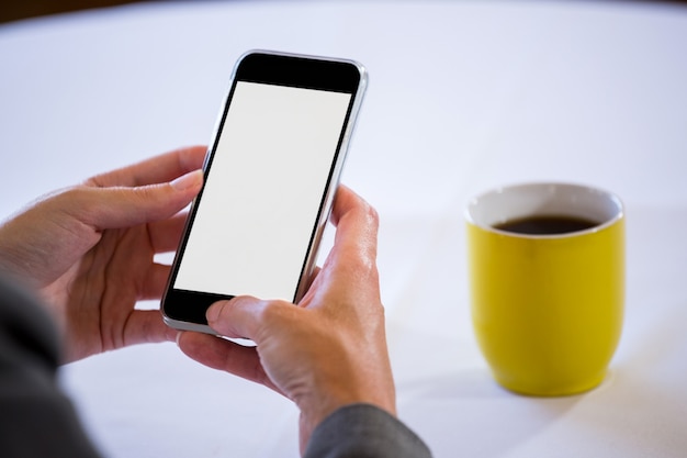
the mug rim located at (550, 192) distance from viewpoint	0.709 m
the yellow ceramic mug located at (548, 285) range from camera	0.664 m
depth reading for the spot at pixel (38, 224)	0.688 m
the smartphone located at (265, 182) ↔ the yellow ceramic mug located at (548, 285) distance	0.147 m
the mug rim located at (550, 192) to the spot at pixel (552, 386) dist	0.100 m
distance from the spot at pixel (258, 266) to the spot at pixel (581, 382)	0.165 m
